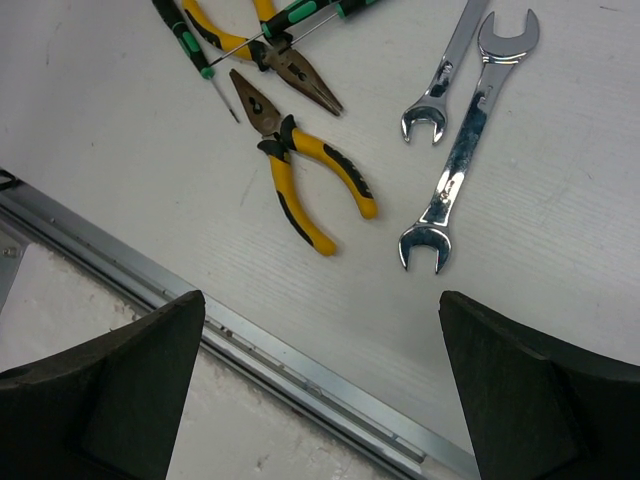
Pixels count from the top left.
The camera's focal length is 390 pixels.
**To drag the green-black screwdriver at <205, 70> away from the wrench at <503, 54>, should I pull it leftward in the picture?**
yes

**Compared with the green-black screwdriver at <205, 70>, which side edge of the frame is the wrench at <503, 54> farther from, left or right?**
left

